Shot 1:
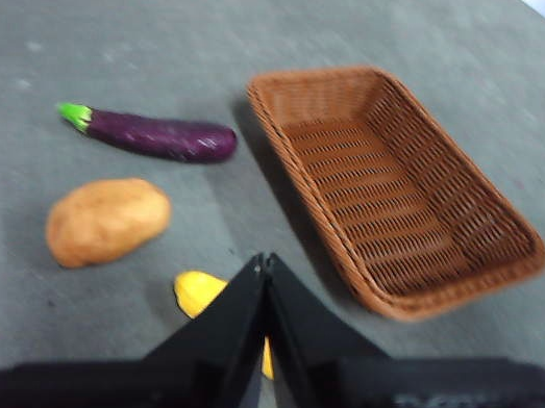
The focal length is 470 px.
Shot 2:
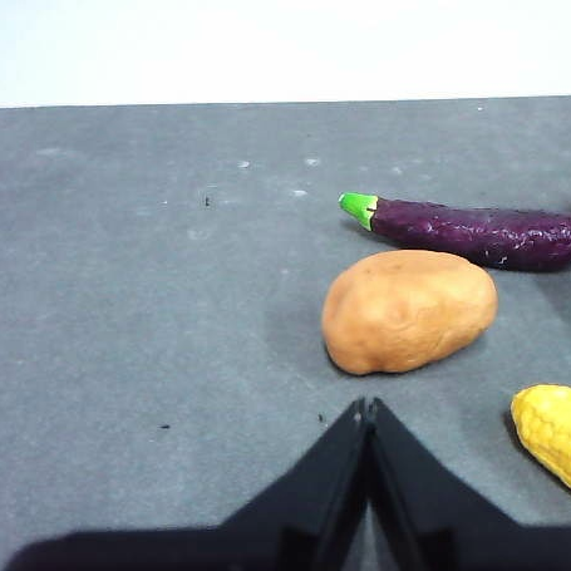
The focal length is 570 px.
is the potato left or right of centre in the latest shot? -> right
